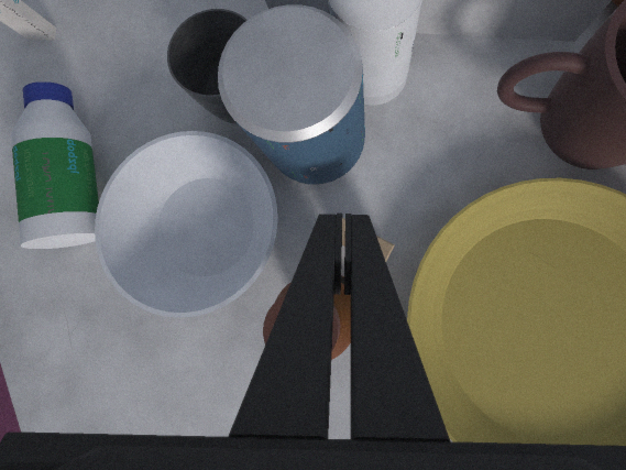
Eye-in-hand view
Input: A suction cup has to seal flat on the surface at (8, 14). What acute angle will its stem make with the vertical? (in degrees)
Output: 90
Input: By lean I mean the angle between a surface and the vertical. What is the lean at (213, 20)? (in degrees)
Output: 0
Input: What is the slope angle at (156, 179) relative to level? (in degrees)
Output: 51
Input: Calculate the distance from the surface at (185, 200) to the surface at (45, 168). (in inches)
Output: 4
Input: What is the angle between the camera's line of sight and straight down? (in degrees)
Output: 9
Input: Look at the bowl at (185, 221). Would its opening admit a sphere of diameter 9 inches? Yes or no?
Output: No.
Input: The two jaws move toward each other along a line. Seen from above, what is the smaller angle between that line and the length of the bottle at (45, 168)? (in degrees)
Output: 76
